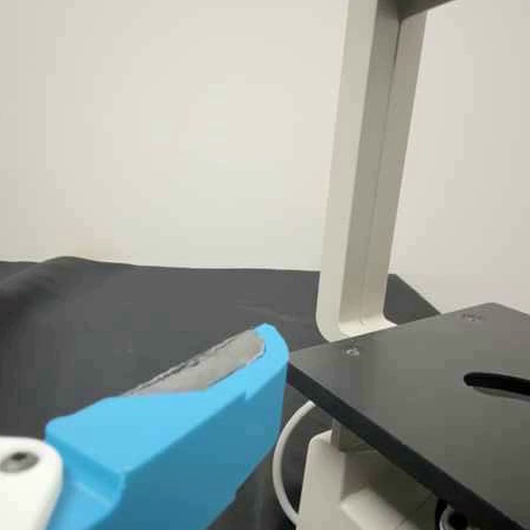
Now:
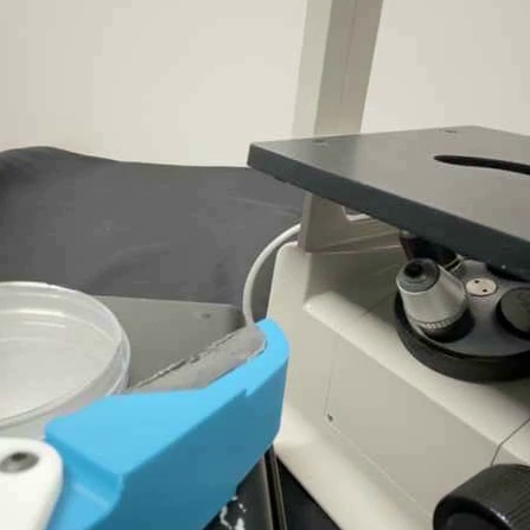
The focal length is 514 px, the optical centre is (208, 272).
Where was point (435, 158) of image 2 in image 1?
[464, 379]
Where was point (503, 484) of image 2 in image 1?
out of view
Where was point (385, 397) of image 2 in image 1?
out of view
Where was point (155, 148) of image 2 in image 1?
[173, 253]
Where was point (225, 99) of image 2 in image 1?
[239, 207]
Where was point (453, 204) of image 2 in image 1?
[495, 485]
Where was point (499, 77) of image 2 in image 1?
[506, 184]
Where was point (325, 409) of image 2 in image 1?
out of view
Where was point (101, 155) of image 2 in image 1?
[120, 261]
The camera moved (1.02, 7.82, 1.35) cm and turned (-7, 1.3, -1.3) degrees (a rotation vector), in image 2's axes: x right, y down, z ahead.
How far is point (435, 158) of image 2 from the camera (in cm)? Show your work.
Same point in image 1: (464, 379)
Lens distortion: small
Corrected for the turn = (464, 379) rotated by (7, -1.3, 1.3) degrees = (443, 319)
Disparity in y = 319 - 158 = 161 px
Pixels from centre = 319 - 272 = 47 px
Depth = (focal length * move down - pixels from centre * move ahead) / disparity = (514 * 7.82 - 47 * 1.35) / 161 = (4019.48 - 63.45) / 161 = 3956.03 / 161 = 24.6 cm
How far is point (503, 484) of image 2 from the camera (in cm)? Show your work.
Same point in image 1: out of view, so can't triangulate
Depth: about 19.0 cm
